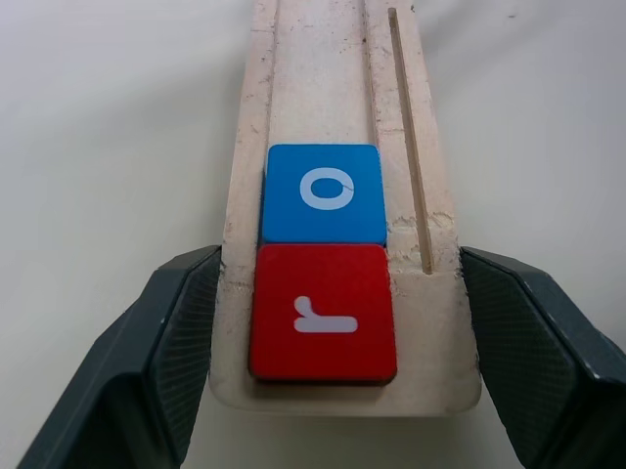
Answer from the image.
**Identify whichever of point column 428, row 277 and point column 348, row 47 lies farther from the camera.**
point column 348, row 47

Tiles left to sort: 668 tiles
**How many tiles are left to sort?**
668 tiles

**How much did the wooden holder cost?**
The photo can't show that.

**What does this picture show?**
Two dark gripper fingers are on either side of a pale wooden holder with grooves, which has a blue tile and a red tile with white markings in it, over a light surface.

